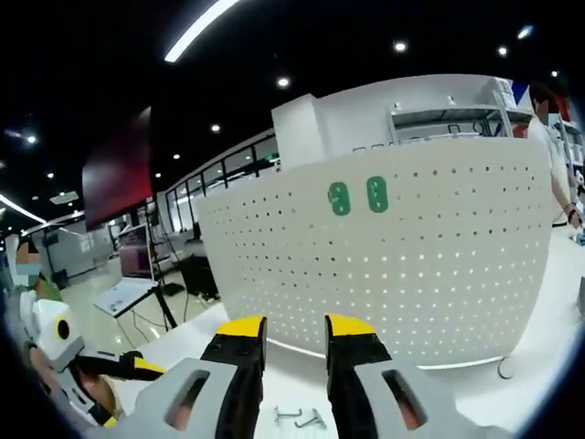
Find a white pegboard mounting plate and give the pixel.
x=411, y=265
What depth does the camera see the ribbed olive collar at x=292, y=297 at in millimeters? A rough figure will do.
I don't see any ribbed olive collar in this image.
